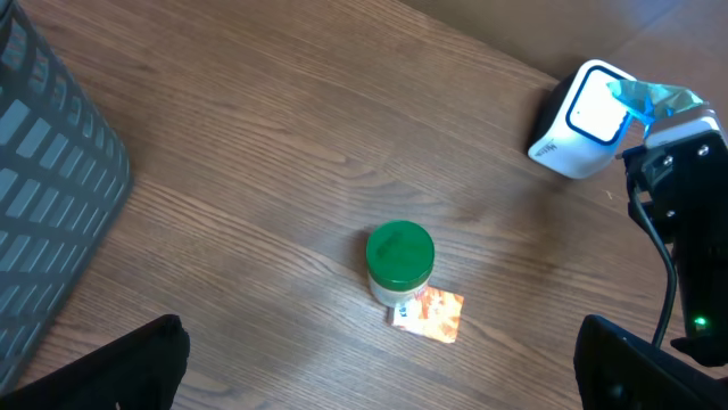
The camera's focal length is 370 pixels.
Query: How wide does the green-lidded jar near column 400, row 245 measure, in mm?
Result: Just about 61 millimetres.
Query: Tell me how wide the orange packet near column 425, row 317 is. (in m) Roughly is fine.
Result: About 0.07 metres, judging by the image.
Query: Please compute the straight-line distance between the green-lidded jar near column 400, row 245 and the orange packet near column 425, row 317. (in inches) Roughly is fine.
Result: ~4 inches
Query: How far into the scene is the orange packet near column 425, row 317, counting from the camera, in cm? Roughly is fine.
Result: Approximately 40 centimetres.
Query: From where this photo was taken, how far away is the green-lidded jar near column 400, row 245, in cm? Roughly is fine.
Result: I'd say 35 centimetres.
